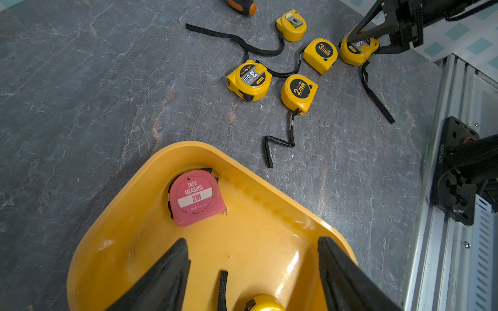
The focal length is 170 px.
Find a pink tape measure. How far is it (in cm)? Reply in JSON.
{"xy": [196, 202], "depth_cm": 20.6}
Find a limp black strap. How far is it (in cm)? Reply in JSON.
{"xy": [256, 51], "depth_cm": 31.4}
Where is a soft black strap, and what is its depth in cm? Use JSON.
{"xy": [364, 75], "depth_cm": 36.1}
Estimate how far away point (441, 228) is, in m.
0.284
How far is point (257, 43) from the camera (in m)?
0.340
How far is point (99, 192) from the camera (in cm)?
21.2
